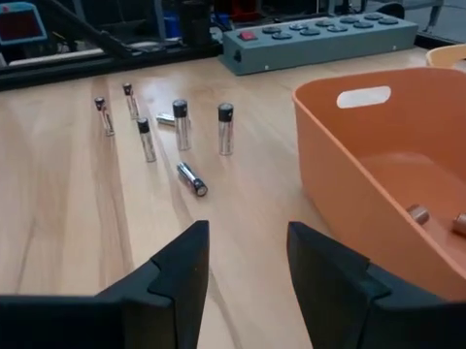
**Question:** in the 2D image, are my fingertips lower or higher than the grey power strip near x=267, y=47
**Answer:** The fingertips are lower in the 2D image.

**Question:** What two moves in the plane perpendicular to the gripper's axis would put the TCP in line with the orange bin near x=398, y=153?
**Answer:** Aligning the claw with the orange bin near x=398, y=153 in the end effector's frame takes 0.146 meters right and 0.023 meters down.

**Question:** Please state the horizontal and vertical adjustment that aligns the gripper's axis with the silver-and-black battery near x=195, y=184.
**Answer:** The gripper should go 0.031 meters left and 0.042 meters down.

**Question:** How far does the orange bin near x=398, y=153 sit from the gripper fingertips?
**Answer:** Around 0.225 meters to the orange bin near x=398, y=153.

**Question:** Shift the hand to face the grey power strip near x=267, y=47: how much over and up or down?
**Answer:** I'd say 0.059 meters right and 0.071 meters up.

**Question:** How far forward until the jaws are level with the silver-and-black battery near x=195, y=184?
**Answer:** That'd be 0.144 meters.

